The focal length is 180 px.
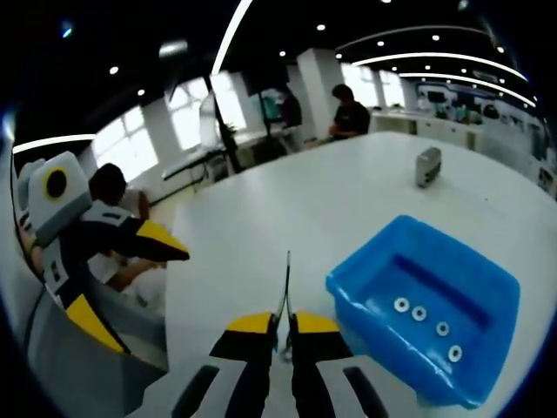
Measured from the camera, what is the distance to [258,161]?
8.344 feet

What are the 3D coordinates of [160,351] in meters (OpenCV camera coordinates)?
(-0.151, 0.162, 0.150)

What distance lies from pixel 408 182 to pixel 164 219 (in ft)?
10.13

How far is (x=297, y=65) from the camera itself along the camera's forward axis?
3.30 metres

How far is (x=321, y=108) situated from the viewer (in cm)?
314.8

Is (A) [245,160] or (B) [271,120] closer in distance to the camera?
(B) [271,120]

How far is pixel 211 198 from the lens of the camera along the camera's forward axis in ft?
1.68

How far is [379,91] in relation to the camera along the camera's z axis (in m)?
3.92

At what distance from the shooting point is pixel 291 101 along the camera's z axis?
6.691 ft

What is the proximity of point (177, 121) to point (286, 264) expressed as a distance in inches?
162.20

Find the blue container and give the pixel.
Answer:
(435, 305)

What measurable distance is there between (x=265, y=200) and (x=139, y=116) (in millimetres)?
4265

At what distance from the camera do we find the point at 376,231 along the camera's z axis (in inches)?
9.40

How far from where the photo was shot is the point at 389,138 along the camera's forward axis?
71.2cm

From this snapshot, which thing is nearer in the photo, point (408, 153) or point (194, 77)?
point (408, 153)

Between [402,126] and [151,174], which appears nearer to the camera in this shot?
[402,126]

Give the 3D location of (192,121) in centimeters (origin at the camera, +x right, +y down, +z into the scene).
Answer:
(-186.0, -211.2, 313.1)

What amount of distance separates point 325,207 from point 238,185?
314mm
